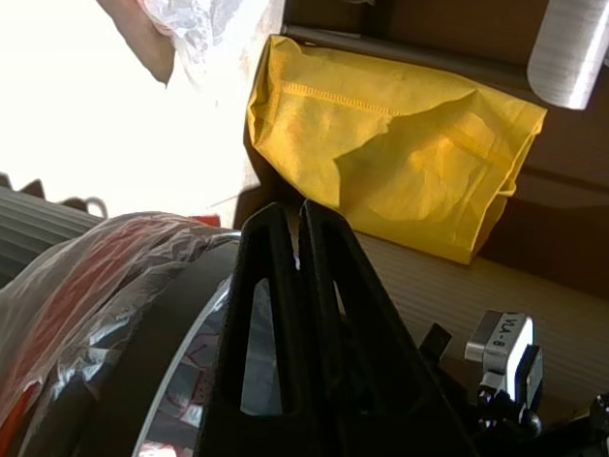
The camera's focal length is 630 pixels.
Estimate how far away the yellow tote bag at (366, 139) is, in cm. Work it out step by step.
Actual span ≈ 33.9 cm
Edge pixels: (250, 102), (514, 187)
Span in pixels = √((514 - 250)² + (187 - 102)²) = 277 px
Distance = focal length × actual span / span in pixels = 630 × 33.9 / 277 = 77.1 cm
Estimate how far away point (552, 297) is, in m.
0.787
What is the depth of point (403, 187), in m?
0.781
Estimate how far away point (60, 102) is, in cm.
54.1
